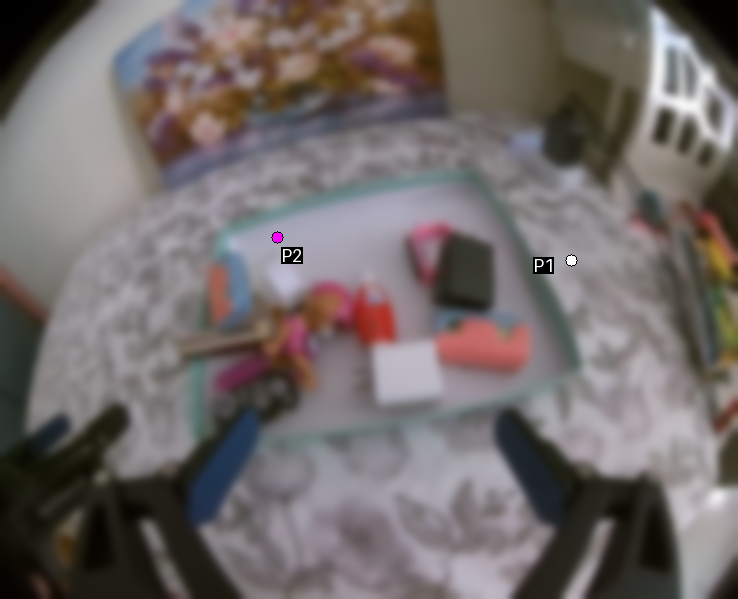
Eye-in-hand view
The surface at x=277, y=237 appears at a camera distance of 290 mm.
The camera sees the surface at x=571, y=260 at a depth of 229 mm.
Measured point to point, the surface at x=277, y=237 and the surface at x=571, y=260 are 311 mm apart.
